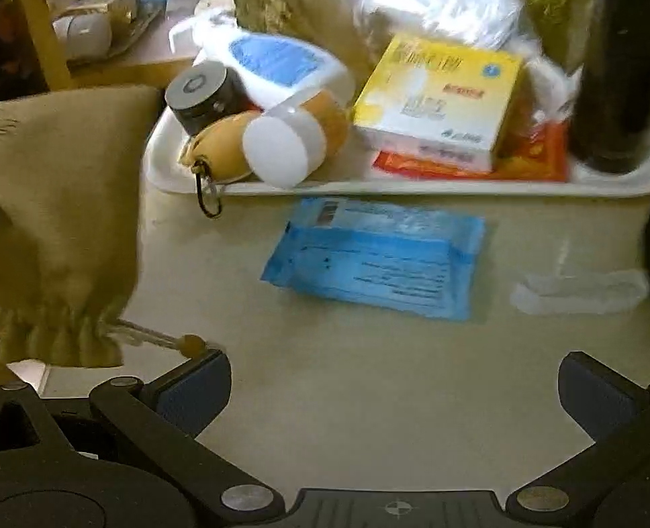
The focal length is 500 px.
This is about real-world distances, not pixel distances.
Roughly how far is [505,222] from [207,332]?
20.5 centimetres

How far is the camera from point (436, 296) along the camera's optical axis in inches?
11.27

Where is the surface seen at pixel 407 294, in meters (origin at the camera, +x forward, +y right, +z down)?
(0.291, 0.048, 0.018)

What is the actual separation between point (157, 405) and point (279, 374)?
19.6 centimetres

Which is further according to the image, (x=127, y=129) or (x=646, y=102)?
(x=646, y=102)

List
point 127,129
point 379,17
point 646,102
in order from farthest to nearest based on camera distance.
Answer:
point 379,17
point 646,102
point 127,129

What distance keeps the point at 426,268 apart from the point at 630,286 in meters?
0.13

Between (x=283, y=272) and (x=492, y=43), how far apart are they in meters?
0.24

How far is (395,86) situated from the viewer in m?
0.35

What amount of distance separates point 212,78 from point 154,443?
36.9cm

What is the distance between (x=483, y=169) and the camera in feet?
1.07

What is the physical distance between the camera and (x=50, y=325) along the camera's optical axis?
7.83 inches

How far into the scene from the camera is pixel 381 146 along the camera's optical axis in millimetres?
356

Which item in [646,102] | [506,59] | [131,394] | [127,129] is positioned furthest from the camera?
[506,59]

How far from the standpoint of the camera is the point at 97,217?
190 mm

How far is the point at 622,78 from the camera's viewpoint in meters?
0.26

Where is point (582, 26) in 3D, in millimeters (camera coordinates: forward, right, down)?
(363, 220, -208)

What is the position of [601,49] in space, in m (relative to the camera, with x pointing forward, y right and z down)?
(0.262, 0.171, -0.136)

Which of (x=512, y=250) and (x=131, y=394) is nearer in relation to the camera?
(x=131, y=394)

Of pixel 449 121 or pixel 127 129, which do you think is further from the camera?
pixel 449 121

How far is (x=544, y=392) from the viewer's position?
25.1 centimetres

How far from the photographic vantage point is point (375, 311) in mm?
299

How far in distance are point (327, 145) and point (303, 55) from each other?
110 mm
